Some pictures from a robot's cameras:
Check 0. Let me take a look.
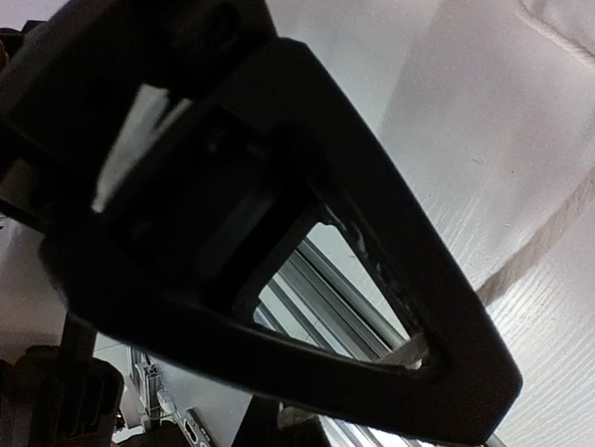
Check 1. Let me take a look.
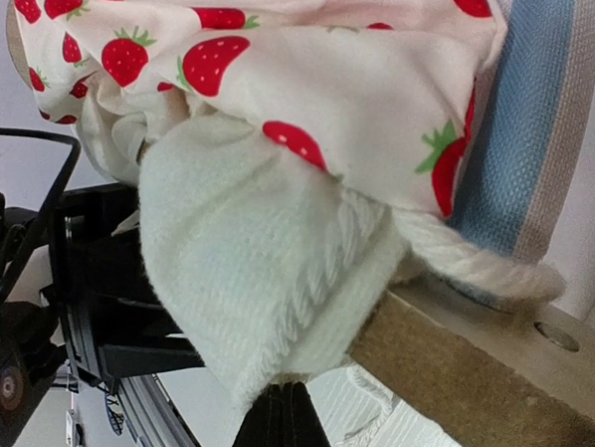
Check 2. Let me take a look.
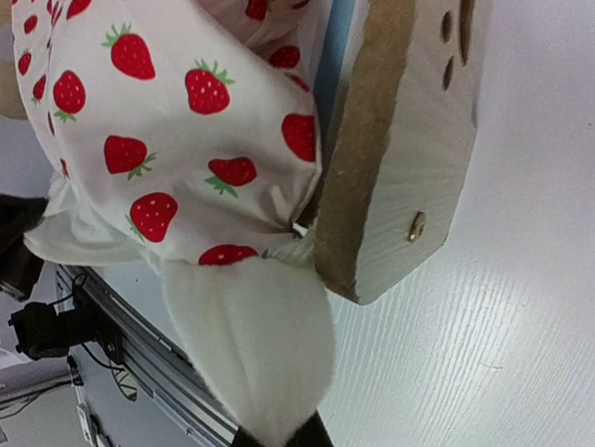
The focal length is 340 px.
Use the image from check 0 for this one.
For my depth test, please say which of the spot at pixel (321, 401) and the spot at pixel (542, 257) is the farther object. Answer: the spot at pixel (542, 257)
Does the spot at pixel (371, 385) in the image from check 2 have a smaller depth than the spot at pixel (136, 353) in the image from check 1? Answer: nope
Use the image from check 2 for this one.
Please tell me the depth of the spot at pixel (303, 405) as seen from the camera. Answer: about 7.1 cm
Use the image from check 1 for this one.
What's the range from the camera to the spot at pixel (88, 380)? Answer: about 14.5 cm
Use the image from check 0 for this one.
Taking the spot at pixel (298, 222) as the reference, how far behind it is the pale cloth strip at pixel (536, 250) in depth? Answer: about 4.6 cm
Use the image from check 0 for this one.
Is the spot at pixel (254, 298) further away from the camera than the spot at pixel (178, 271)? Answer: yep
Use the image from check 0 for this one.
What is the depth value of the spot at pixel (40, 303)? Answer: about 6.9 cm
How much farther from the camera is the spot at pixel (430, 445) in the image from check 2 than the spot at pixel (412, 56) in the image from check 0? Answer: 5.6 cm
